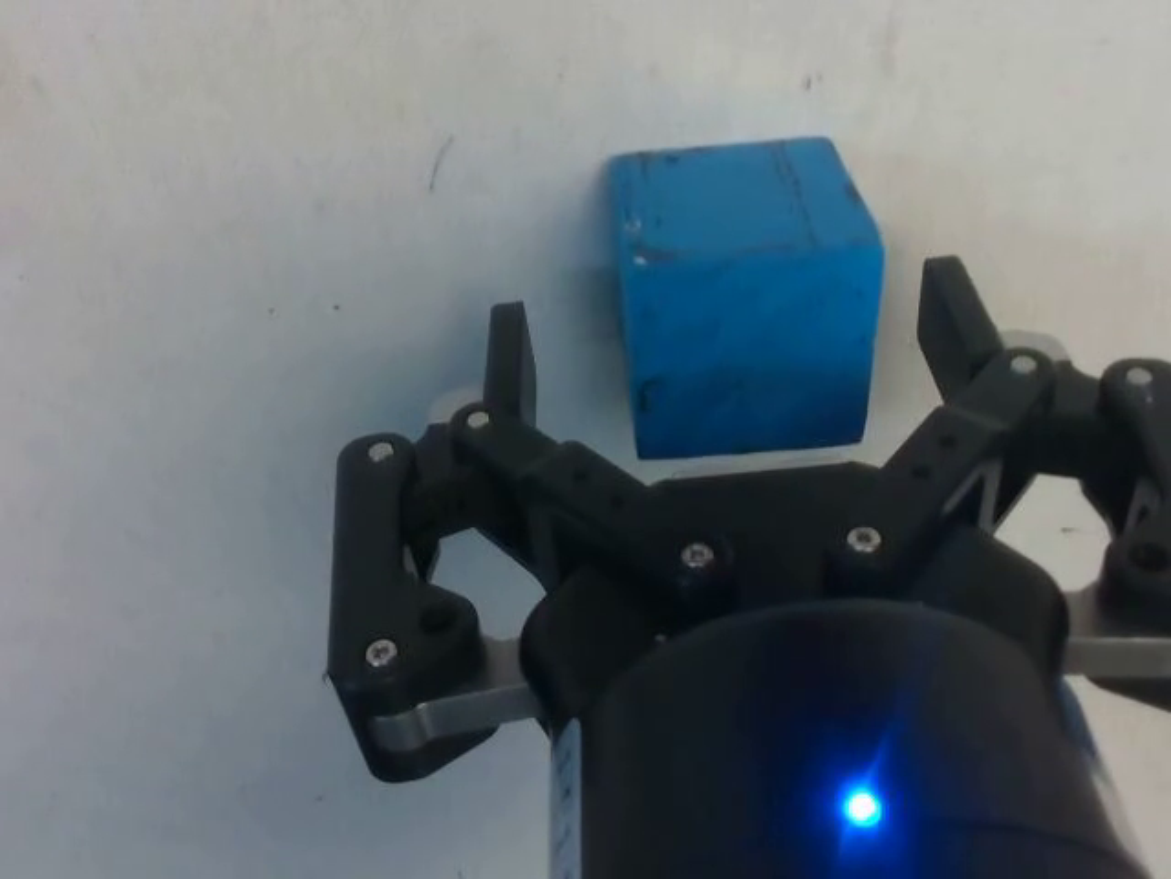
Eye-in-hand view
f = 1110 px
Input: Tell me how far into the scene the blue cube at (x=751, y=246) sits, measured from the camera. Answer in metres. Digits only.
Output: 0.208
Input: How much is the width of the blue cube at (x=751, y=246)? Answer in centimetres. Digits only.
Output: 4.9
